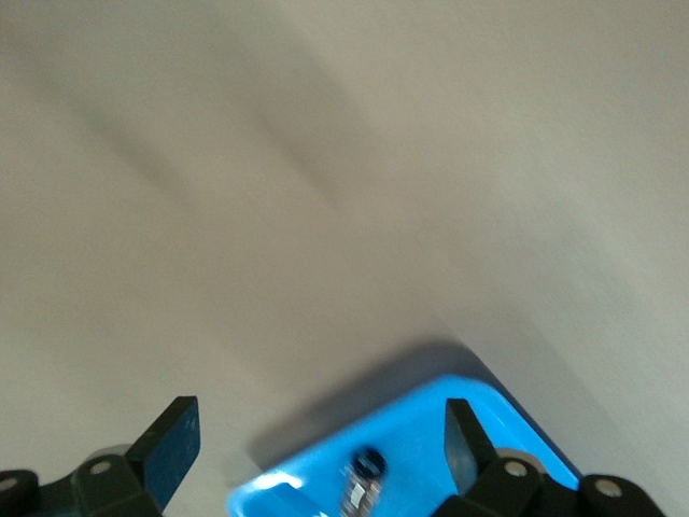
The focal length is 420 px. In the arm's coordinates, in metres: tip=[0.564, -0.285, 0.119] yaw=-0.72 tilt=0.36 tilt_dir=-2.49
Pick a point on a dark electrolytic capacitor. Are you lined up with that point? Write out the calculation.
Dark electrolytic capacitor: at (367, 469)
Spot straight below the gripper: (345, 276)
Error right in the picture ~ 0.016 m
Error up in the picture ~ -0.159 m
Picture right, in the arm's axes = (cos(yaw), sin(yaw)) = (cos(-0.72), sin(-0.72)) = (0.752, -0.659)
Picture up, in the arm's axes = (-sin(yaw), cos(yaw)) = (0.659, 0.752)
Move = error right * picture right + error up * picture up = 0.016 * (0.752, -0.659) + (-0.159) * (0.659, 0.752) = (-0.093, -0.130) m
New position = tip + move = (0.564, -0.285) + (-0.093, -0.130) = (0.471, -0.415) m
Distance to move = sqrt((-0.093)**2 + (-0.130)**2) = 0.160 m
Lined up (within 0.02 m)? 0.160 >= 0.02, so no
